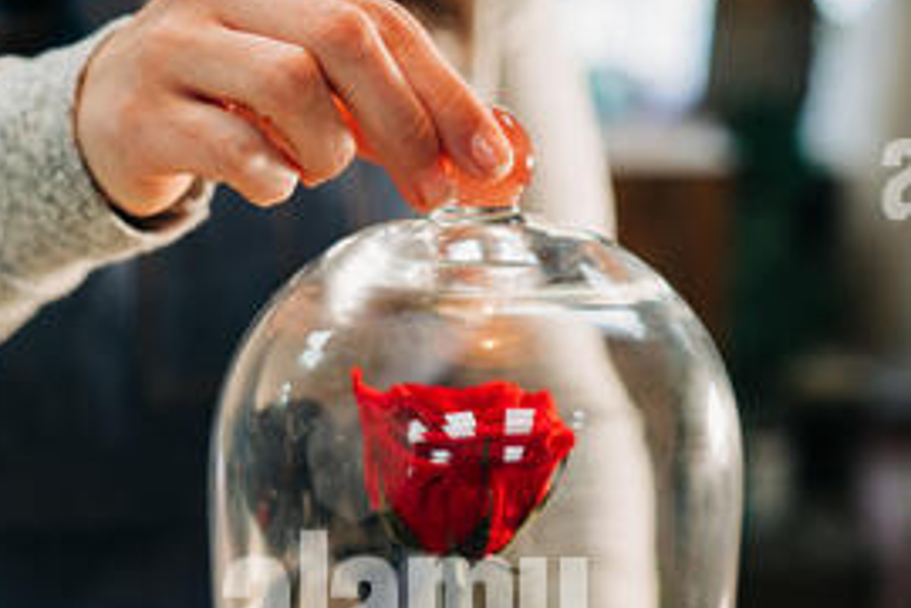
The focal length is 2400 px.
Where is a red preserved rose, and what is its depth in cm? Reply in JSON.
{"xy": [460, 461], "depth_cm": 68.3}
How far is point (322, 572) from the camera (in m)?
0.78
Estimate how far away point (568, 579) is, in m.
0.78
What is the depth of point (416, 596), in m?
0.77
